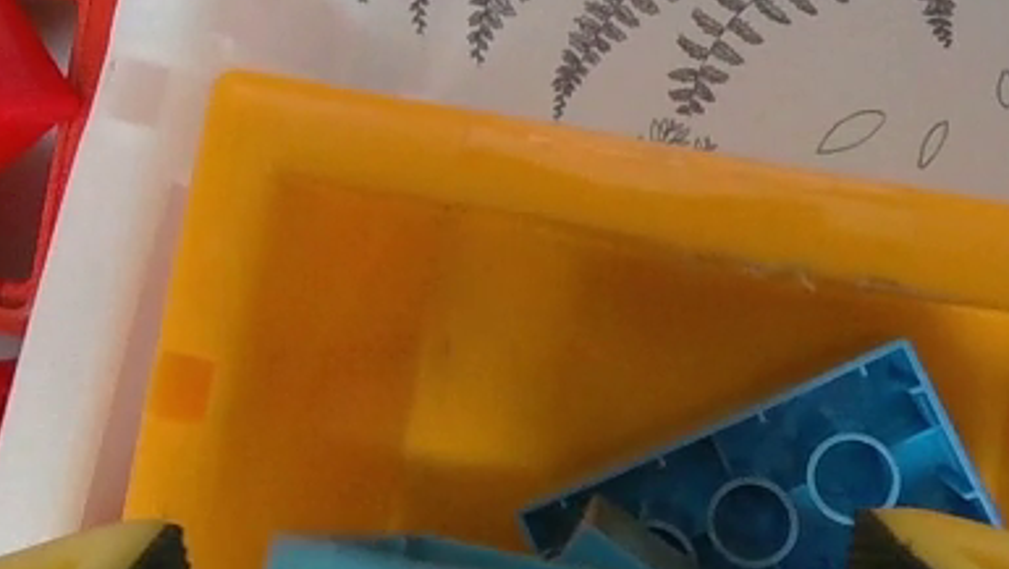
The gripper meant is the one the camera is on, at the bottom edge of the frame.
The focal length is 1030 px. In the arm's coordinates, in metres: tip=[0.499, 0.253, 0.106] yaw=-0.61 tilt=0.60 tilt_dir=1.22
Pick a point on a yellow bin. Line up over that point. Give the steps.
Yellow bin: pixel (441, 310)
Spot straight below the gripper: (585, 466)
Error right in the image ≈ -0.026 m
Error up in the image ≈ 0.023 m
Image right, in the arm's axes = (cos(yaw), sin(yaw)) = (cos(-0.61), sin(-0.61)) = (0.820, -0.573)
Image up, in the arm's axes = (-sin(yaw), cos(yaw)) = (0.573, 0.820)
Move = error right · image right + error up · image up = -0.026 · (0.820, -0.573) + 0.023 · (0.573, 0.820) = (-0.008, 0.034) m
New position = tip + move = (0.499, 0.253) + (-0.008, 0.034) = (0.491, 0.287) m
Distance to move = √((-0.008)² + 0.034²) = 0.035 m
Lined up already (within 0.02 m)? 0.035 ≥ 0.02, so no
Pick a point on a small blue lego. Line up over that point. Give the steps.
Small blue lego: pixel (756, 499)
Spot straight below the gripper: (585, 466)
Error right in the image ≈ 0.024 m
Error up in the image ≈ -0.005 m
Image right, in the arm's axes = (cos(yaw), sin(yaw)) = (cos(-0.61), sin(-0.61)) = (0.820, -0.573)
Image up, in the arm's axes = (-sin(yaw), cos(yaw)) = (0.573, 0.820)
Move = error right · image right + error up · image up = 0.024 · (0.820, -0.573) + (-0.005) · (0.573, 0.820) = (0.017, -0.018) m
New position = tip + move = (0.499, 0.253) + (0.017, -0.018) = (0.516, 0.235) m
Distance to move = √(0.017² + (-0.018)²) = 0.025 m
Lined up already (within 0.02 m)? 0.025 ≥ 0.02, so no
